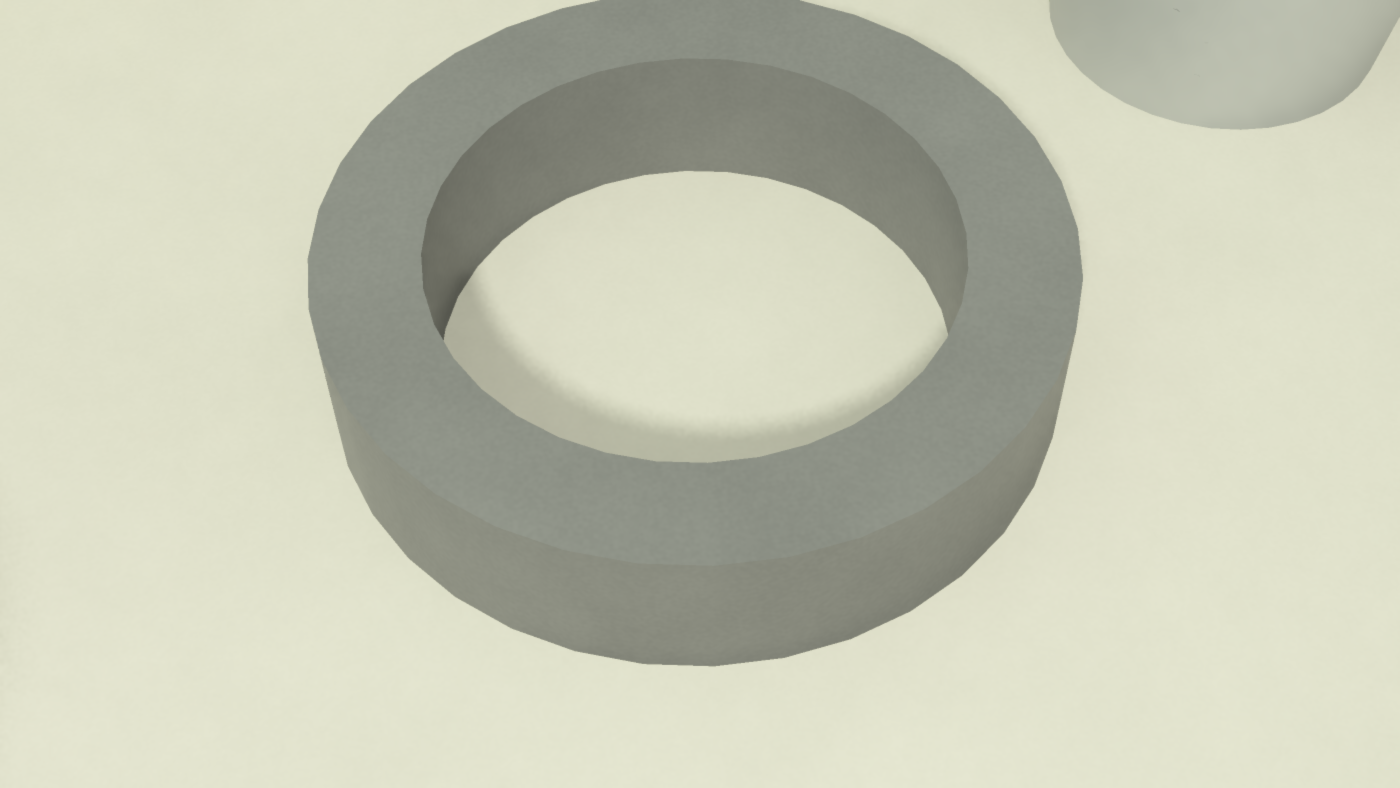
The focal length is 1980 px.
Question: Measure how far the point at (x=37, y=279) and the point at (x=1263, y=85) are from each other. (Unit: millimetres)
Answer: ~194 millimetres.

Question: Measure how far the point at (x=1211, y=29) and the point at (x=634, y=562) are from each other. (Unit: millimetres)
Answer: ~131 millimetres.

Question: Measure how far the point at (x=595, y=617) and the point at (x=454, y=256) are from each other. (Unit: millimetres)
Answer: ~68 millimetres.

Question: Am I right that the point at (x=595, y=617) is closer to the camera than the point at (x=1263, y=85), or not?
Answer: Yes.

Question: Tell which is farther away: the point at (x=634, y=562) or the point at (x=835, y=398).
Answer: The point at (x=835, y=398).

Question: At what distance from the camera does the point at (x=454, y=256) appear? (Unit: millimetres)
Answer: ~295 millimetres.

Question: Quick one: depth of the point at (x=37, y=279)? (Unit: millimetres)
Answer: ~304 millimetres.

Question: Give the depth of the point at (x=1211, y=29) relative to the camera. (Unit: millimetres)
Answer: ~304 millimetres.

